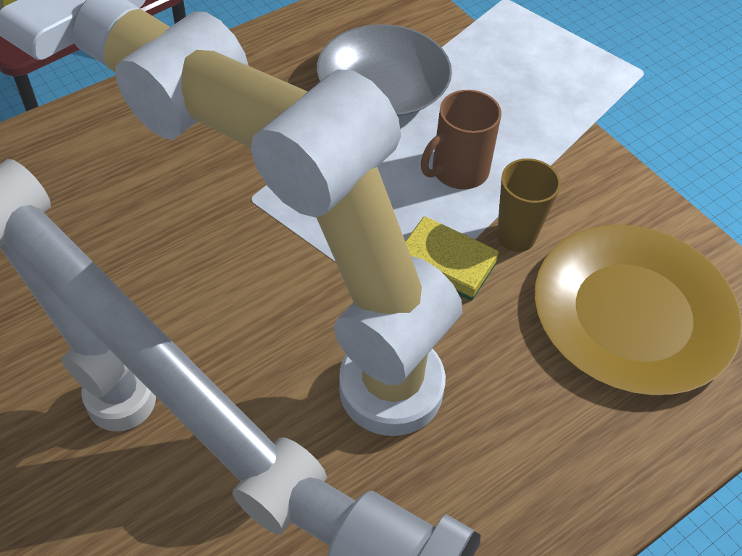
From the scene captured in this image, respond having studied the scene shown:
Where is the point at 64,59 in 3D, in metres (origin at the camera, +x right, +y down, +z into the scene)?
(-0.843, -0.602, 2.508)

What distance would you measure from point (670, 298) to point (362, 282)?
445 mm

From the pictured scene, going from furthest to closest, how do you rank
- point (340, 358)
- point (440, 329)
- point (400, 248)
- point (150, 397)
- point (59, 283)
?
point (340, 358) > point (150, 397) > point (440, 329) > point (400, 248) > point (59, 283)

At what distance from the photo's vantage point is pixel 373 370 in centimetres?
87.7

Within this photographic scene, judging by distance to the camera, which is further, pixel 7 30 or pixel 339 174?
pixel 7 30

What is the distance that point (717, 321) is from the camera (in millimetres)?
1047

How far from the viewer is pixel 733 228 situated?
2.233 m

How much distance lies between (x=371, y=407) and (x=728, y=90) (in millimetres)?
1984

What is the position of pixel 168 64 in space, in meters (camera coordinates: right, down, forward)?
(-0.183, -0.193, 0.824)

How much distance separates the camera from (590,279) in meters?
1.086

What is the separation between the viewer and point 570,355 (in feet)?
3.302

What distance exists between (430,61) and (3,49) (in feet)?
3.315

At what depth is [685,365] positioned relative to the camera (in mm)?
1012

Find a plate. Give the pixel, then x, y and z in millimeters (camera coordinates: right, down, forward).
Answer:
(638, 309), at (312, 37, 1062)

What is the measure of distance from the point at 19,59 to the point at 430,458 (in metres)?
1.326

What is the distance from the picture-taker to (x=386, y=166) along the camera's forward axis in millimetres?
1187

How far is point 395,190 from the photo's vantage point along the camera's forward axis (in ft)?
3.813

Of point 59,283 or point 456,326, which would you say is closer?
point 59,283

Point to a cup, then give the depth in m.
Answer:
[522, 213], 1.042 m
